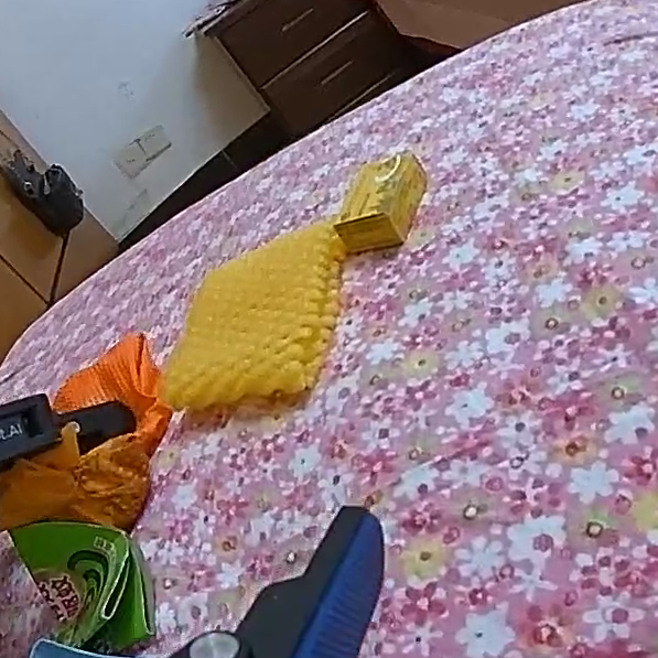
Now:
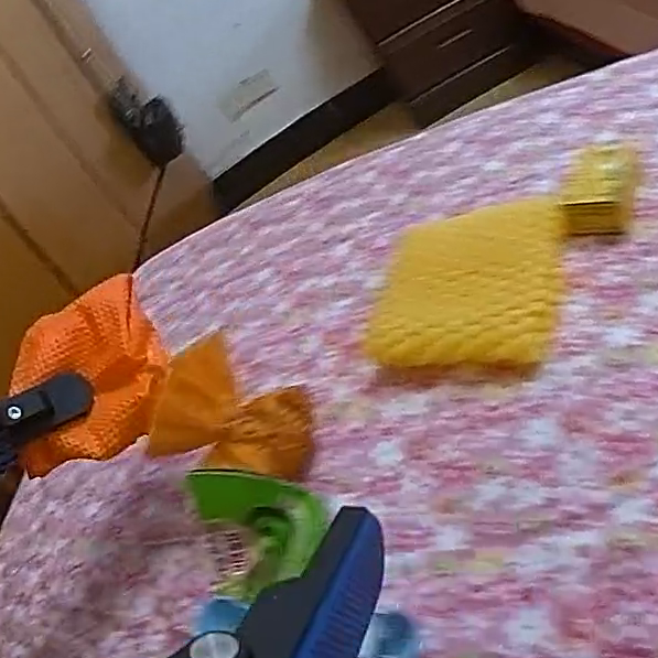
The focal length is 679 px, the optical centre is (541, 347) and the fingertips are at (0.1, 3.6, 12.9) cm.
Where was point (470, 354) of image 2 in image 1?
[246, 389]
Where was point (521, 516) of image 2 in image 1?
[286, 547]
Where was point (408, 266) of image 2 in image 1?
[202, 308]
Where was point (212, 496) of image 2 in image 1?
[39, 547]
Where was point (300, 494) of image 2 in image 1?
[117, 538]
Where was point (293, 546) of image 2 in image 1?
[105, 587]
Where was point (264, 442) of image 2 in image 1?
[108, 501]
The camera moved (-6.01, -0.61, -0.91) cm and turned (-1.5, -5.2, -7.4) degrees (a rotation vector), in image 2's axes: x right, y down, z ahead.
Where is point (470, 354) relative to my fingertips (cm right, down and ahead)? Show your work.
Match in image 1: (246, 389)
Lens distortion: too large to triangulate
Estimated depth ≈ 24.8 cm
Right of the camera = (x − centre x) × depth / focal length = (470 − 541) × 24.8 / 679 = -2.6 cm
Down from the camera = (y − centre y) × depth / focal length = (354 − 347) × 24.8 / 679 = 0.3 cm
Offset = (right, down, depth) − fingertips = (-2.6, 0.3, 24.8) − (0.1, 3.6, 12.9) = (-2.7, -3.3, 11.9) cm
Between the fingers? no
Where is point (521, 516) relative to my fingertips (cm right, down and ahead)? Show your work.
Match in image 1: (286, 547)
Lens distortion: too large to triangulate
Estimated depth ≈ 20.4 cm
Right of the camera = (x − centre x) × depth / focal length = (521 − 541) × 20.4 / 679 = -0.6 cm
Down from the camera = (y − centre y) × depth / focal length = (516 − 347) × 20.4 / 679 = 5.1 cm
Offset = (right, down, depth) − fingertips = (-0.6, 5.1, 20.4) − (0.1, 3.6, 12.9) = (-0.7, 1.5, 7.5) cm
Between the fingers? no
